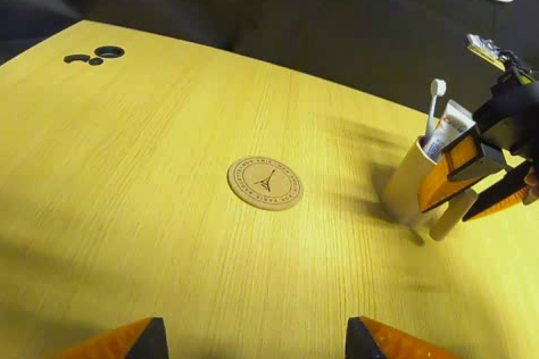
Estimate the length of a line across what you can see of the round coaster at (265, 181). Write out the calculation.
Physical span: about 8.6 cm
Edges: (231, 166), (298, 199)
Apparent span = sqrt((298 - 231)^2 + (199 - 166)^2) = 75 px
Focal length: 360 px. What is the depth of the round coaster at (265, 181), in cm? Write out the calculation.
Depth = focal length * physical span / apparent span = 360 * 8.6 / 75 = 41.3 cm
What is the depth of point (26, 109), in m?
0.378
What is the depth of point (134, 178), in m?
0.349
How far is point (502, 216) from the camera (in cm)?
49.0
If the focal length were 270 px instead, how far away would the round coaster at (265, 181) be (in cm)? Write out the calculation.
Depth = focal length * physical span / apparent span = 270 * 8.6 / 75 = 31.0 cm
